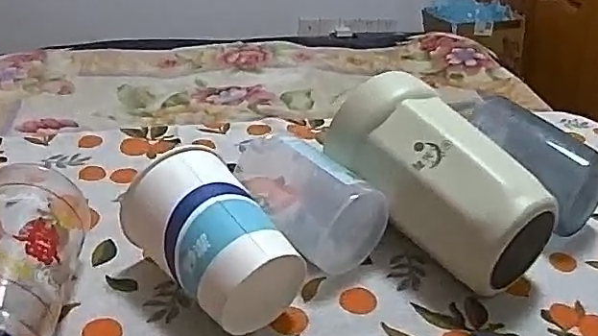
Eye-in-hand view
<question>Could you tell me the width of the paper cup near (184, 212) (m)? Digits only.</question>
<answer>0.056</answer>
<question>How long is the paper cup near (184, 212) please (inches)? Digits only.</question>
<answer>4.0</answer>
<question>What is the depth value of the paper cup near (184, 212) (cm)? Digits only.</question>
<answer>28.7</answer>
